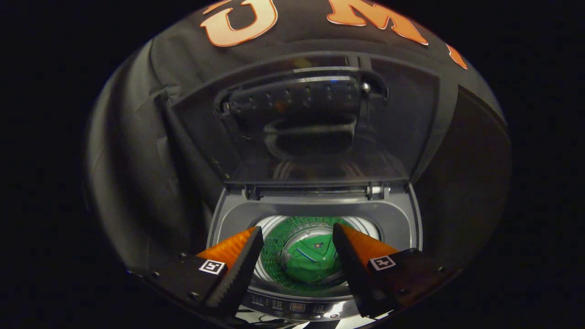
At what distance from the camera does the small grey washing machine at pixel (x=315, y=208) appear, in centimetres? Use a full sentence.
The depth of the small grey washing machine at pixel (x=315, y=208) is 23.8 cm.
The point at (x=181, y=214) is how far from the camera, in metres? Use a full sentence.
The camera sees the point at (x=181, y=214) at a depth of 0.445 m.
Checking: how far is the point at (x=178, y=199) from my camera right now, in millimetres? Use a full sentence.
Along the camera's viewing axis, the point at (x=178, y=199) is 480 mm out.
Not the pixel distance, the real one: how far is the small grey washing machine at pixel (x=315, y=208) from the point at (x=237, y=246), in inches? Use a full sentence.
The point at (x=237, y=246) lies at a distance from the small grey washing machine at pixel (x=315, y=208) of about 6.3 in.
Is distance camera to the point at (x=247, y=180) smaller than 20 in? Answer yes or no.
Yes.
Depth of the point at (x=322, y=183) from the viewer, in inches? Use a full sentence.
The point at (x=322, y=183) sits 9.5 in from the camera.
